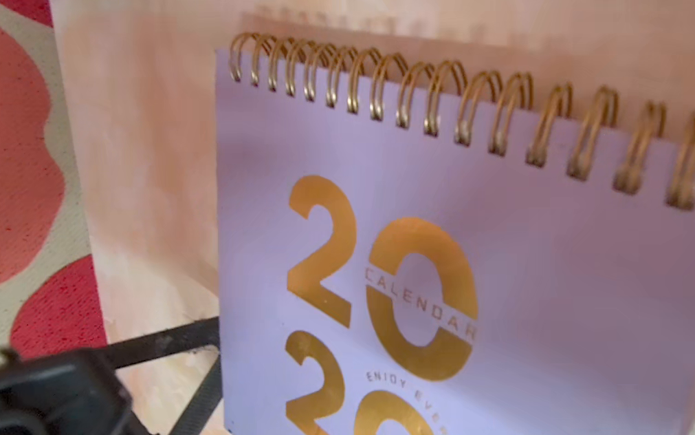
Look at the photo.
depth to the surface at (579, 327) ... 79 millimetres
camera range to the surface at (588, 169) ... 76 millimetres
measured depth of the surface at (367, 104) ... 112 millimetres
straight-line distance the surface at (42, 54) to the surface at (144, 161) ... 177 millimetres
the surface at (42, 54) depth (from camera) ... 382 millimetres
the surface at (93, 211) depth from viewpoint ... 343 millimetres
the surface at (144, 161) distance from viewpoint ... 260 millimetres
